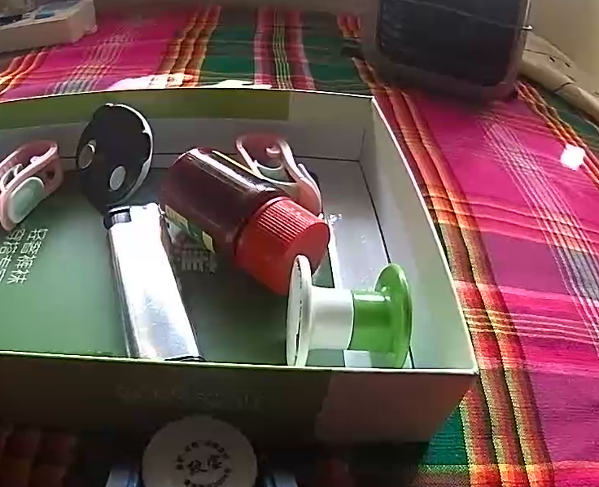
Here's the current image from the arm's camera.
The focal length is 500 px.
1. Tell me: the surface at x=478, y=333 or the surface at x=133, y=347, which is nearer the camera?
surface at x=133, y=347
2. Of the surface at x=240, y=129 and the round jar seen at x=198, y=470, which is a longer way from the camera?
surface at x=240, y=129
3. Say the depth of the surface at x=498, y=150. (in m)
0.287
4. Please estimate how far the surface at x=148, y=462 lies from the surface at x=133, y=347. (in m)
0.041
